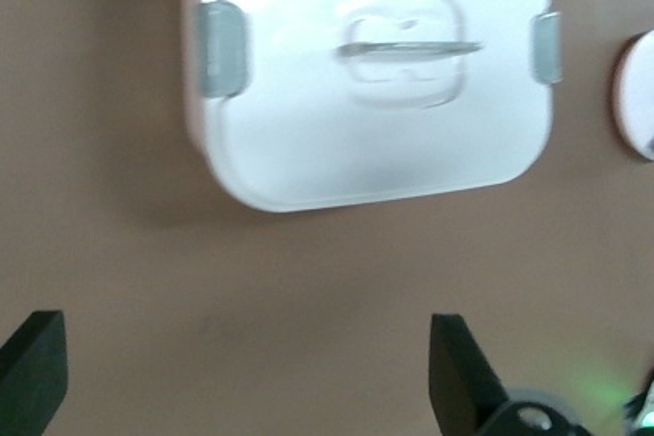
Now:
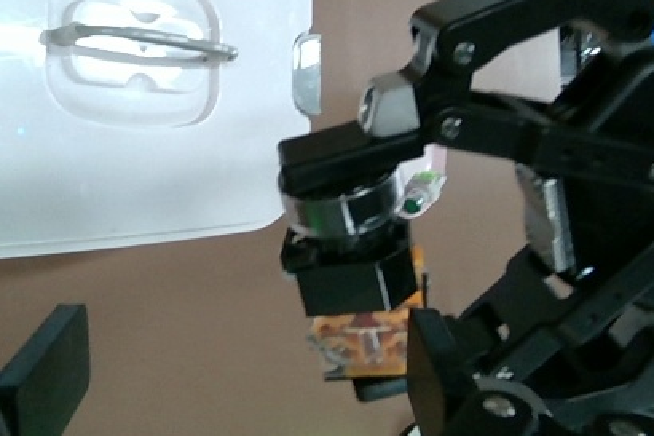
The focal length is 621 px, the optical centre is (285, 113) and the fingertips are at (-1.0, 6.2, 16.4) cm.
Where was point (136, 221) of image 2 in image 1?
[405, 179]
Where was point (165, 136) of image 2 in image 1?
[424, 114]
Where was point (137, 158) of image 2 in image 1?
[405, 133]
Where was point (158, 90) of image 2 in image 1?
[418, 79]
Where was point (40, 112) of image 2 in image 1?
[337, 106]
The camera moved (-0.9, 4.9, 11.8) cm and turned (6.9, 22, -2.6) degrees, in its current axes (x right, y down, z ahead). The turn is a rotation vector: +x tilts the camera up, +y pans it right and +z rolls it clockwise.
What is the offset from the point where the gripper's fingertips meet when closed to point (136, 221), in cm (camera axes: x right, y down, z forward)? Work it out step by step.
Same point in image 1: (405, 179)
Lens distortion: small
Without the rotation = (405, 179) rotated by (-6.9, -22, 2.6) degrees = (158, 257)
Disparity in y = 257 − 221 = 36 px
Pixels from centre = 257 − 113 = 144 px
Depth = (focal length × move down − pixels from centre × move ahead) ÷ disparity = (621 × 4.9 − 144 × 11.8) ÷ 36 = (3042.9 − 1699.2) ÷ 36 = 1343.7 ÷ 36 = 37.3 cm
Right of the camera = (x − centre x) × depth ÷ focal length = (136 − 285) × 37.3 ÷ 621 = -8.9 cm
Down from the camera = (y − centre y) × depth ÷ focal length = (221 − 113) × 37.3 ÷ 621 = 6.5 cm
From the fingertips = (right, down, depth) − fingertips = (-8.9, 6.5, 37.3) − (-1.0, 6.2, 16.4) = (-7.9, 0.3, 20.9) cm
Between the fingers? no
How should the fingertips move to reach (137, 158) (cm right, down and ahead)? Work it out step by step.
Same point in image 1: (405, 133)
Lens distortion: small
Without the rotation = (405, 133) rotated by (-6.9, -22, 2.6) degrees = (161, 209)
Disparity in y = 209 − 158 = 51 px
Pixels from centre = 209 − 113 = 96 px
Depth = (focal length × move down − pixels from centre × move ahead) ÷ disparity = (621 × 4.9 − 96 × 11.8) ÷ 51 = (3042.9 − 1132.8) ÷ 51 = 1910.1 ÷ 51 = 37.5 cm
Right of the camera = (x − centre x) × depth ÷ focal length = (137 − 285) × 37.5 ÷ 621 = -8.9 cm
Down from the camera = (y − centre y) × depth ÷ focal length = (158 − 113) × 37.5 ÷ 621 = 2.7 cm
From the fingertips = (right, down, depth) − fingertips = (-8.9, 2.7, 37.5) − (-1.0, 6.2, 16.4) = (-7.9, -3.5, 21.1) cm
Between the fingers? no
